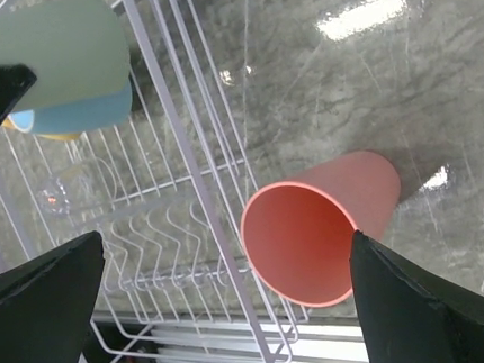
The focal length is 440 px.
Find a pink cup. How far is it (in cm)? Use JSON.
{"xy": [299, 223], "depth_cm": 33.4}
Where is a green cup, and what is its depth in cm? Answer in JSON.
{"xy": [69, 39], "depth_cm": 32.8}
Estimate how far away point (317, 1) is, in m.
0.35
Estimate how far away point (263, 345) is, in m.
0.36
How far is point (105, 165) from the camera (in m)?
0.57
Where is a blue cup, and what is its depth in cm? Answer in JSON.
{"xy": [89, 114], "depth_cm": 43.3}
